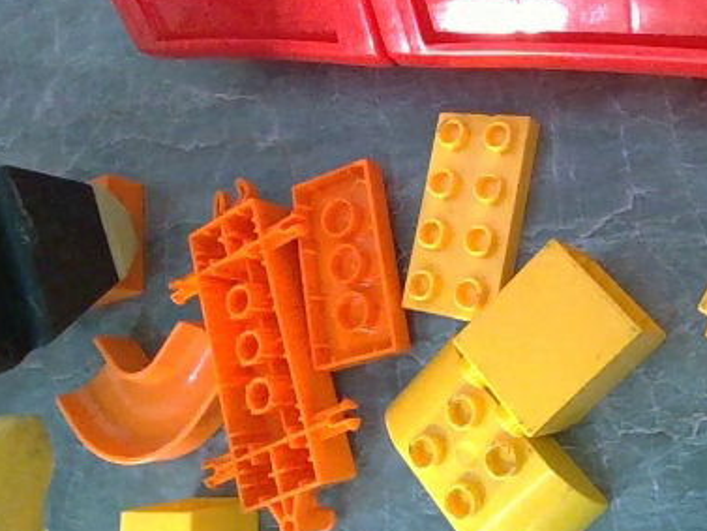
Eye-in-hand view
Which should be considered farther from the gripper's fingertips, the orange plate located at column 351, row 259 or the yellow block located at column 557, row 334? the orange plate
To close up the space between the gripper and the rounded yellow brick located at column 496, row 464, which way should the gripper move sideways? right
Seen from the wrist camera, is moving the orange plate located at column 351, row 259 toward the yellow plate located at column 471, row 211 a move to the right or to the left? right
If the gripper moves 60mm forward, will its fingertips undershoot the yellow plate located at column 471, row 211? yes
